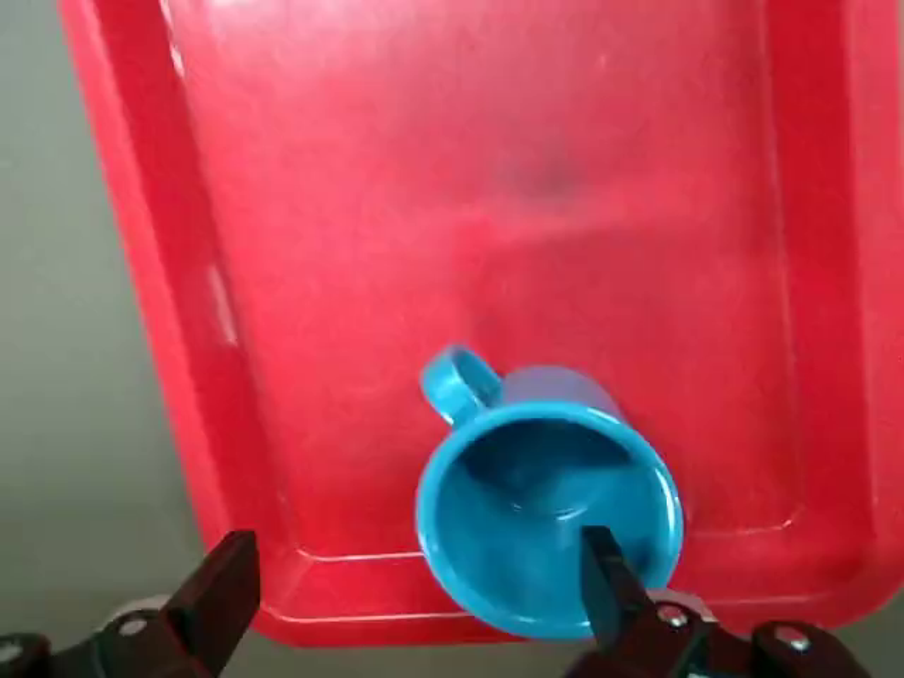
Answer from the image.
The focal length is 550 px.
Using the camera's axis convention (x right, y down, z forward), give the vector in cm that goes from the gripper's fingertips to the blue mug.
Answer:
(4.4, -0.7, 6.2)
